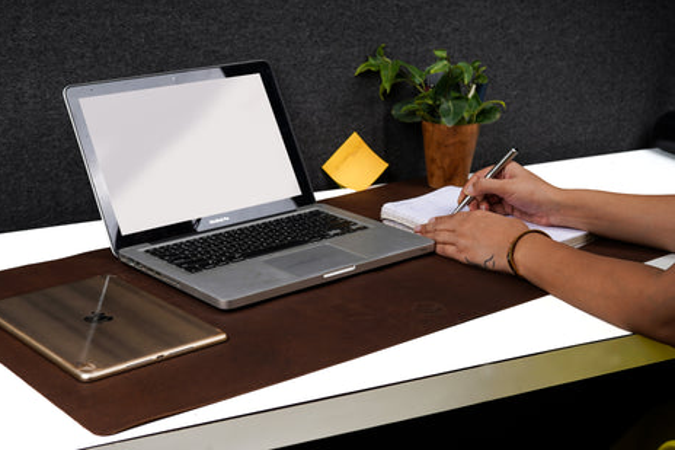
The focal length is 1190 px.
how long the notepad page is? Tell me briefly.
It comes to about 0.23 meters.
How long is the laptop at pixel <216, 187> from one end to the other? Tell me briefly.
Probably 0.38 meters.
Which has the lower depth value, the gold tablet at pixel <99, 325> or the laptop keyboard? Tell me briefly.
It's the gold tablet.
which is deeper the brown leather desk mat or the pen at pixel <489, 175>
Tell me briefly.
The pen, I'd say.
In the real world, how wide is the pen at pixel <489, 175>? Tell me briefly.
Just about 0.01 meters.
